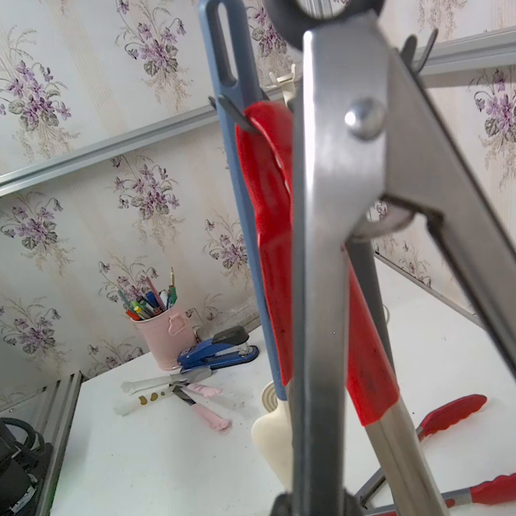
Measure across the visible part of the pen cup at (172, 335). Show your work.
True size ≈ 8.5 cm
Edge pixels: (150, 349), (190, 325)
Size in pixels = √((190 − 150)² + (349 − 325)²) = 47 px
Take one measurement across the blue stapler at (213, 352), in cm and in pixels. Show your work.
True size ≈ 12.9 cm
Edge pixels: (179, 363), (245, 343)
Size in pixels = √((245 − 179)² + (363 − 343)²) = 69 px
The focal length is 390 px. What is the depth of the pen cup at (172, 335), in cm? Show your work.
Depth = focal length × true size / size in pixels = 390 × 8.5 / 47 = 70.5 cm
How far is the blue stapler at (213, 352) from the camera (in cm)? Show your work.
Depth = focal length × true size / size in pixels = 390 × 12.9 / 69 = 72.9 cm
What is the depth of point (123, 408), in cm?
69.3
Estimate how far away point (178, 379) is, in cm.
73.1
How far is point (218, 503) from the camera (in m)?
0.502
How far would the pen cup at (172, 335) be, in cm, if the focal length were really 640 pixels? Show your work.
Depth = focal length × true size / size in pixels = 640 × 8.5 / 47 = 115.7 cm
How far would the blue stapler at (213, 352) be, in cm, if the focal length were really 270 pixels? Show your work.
Depth = focal length × true size / size in pixels = 270 × 12.9 / 69 = 50.5 cm
